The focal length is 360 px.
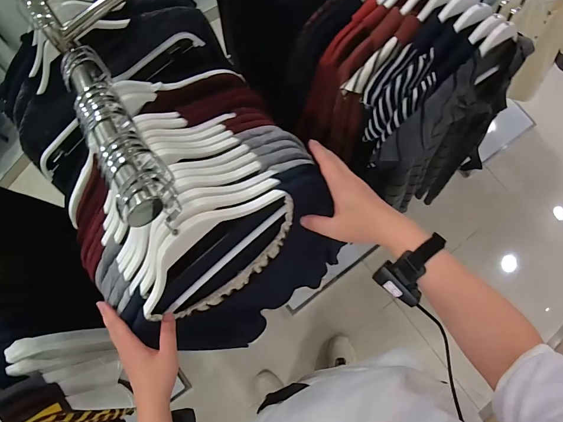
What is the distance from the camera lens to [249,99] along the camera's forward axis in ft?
1.956

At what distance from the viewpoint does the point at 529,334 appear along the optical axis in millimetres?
315

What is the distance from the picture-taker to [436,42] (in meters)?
0.503

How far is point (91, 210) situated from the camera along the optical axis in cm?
50.4

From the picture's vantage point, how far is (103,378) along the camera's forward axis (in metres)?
0.633

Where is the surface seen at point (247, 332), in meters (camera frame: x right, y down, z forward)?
(-0.091, 0.299, 0.874)

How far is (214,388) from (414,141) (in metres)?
1.378

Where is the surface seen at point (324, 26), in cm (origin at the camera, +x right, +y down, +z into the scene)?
(6.6, -34.3, 60.6)

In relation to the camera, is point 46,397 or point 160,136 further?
point 46,397

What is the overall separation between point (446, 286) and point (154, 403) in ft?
1.290

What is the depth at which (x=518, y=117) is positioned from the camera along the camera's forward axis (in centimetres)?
164.9

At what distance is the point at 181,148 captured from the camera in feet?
1.518

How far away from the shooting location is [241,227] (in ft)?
1.519

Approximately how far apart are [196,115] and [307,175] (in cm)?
18.6

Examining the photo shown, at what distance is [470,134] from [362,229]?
470 mm

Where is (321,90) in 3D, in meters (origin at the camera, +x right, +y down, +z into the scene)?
(0.069, -0.227, 0.656)

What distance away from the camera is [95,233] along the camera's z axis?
0.494 metres

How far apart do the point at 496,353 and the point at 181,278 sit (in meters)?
0.391

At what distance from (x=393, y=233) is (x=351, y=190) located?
0.254 ft
